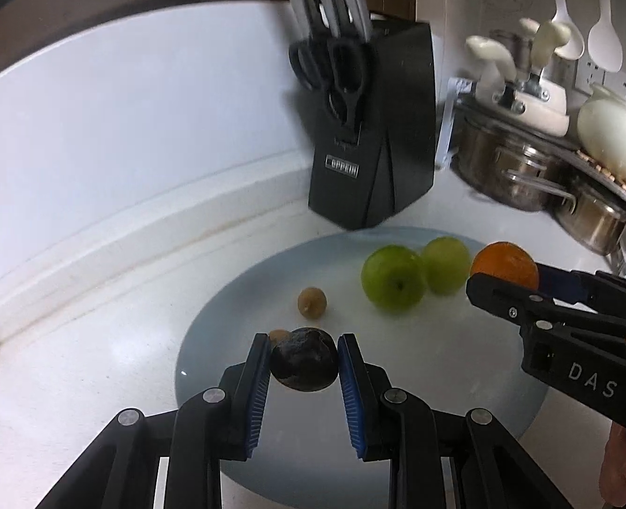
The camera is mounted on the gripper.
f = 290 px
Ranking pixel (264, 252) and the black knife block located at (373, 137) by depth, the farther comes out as pixel (264, 252).
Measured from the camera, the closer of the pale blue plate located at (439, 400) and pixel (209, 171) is the pale blue plate located at (439, 400).
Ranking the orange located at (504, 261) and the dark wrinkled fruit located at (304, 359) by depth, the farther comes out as the orange.
